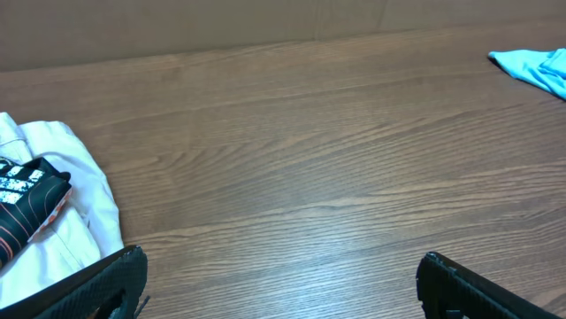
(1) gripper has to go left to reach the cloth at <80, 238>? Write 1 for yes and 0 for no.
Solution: 1
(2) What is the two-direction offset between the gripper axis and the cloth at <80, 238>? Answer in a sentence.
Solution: It's 0.216m to the left and 0.136m down in the gripper's frame.
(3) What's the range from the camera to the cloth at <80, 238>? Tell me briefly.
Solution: Its depth is about 0.303m.
